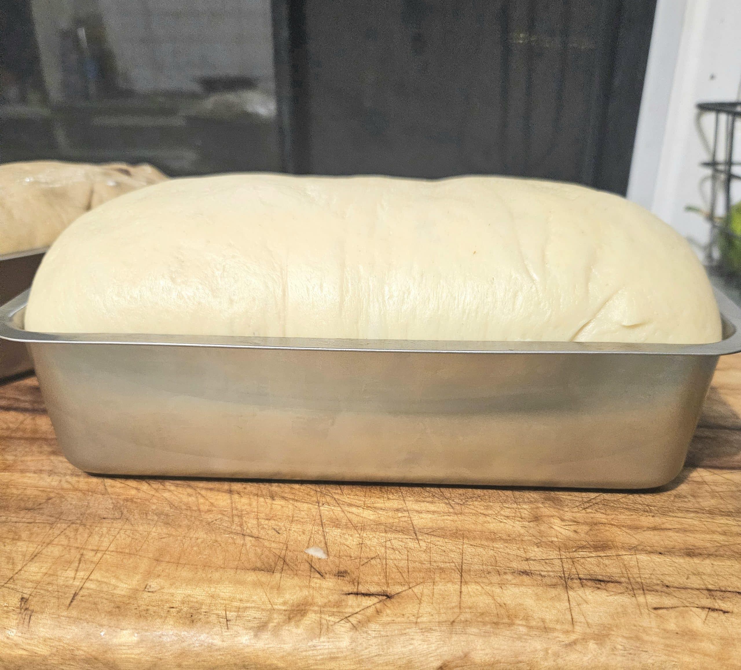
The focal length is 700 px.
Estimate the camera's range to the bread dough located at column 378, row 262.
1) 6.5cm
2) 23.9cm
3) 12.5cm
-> 2
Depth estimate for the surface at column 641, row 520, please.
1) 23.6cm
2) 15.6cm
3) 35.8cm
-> 1
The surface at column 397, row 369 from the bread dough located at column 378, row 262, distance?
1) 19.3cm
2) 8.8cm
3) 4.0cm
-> 3
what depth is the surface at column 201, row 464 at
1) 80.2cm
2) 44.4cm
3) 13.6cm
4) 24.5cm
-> 4
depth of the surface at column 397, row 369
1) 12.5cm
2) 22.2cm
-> 2
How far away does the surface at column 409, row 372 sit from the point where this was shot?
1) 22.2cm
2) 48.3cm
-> 1
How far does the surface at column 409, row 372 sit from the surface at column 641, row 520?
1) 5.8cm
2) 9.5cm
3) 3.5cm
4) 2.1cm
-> 2
